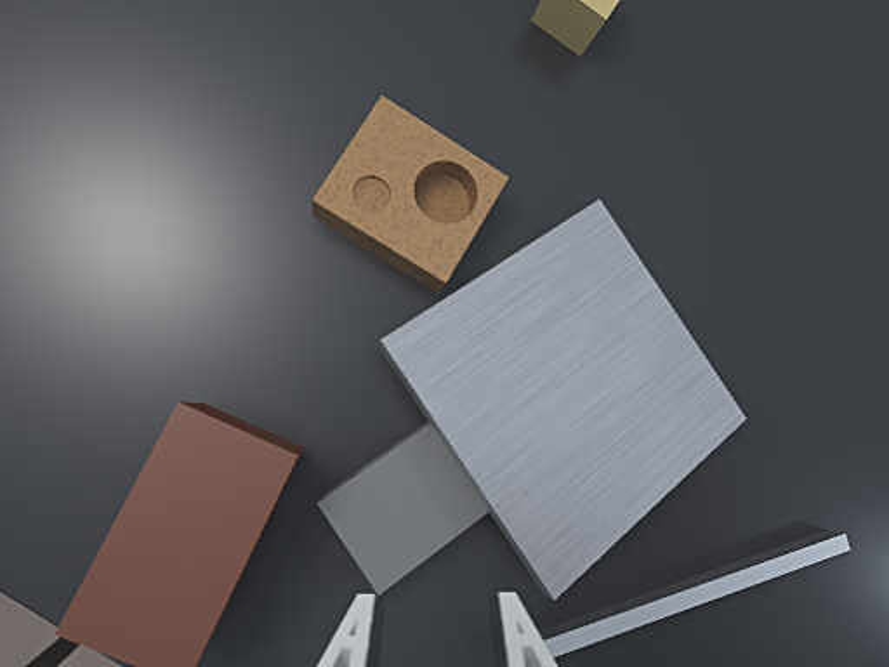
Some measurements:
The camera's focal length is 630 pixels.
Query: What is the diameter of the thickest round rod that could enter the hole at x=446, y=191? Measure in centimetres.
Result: 3.2
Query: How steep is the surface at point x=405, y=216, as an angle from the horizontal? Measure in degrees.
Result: 0
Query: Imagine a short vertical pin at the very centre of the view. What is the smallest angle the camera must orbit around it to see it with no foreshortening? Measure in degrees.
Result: 78
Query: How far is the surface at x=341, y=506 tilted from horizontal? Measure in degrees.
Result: 0
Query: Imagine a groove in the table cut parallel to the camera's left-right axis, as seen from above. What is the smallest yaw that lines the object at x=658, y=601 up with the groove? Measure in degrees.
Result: 15
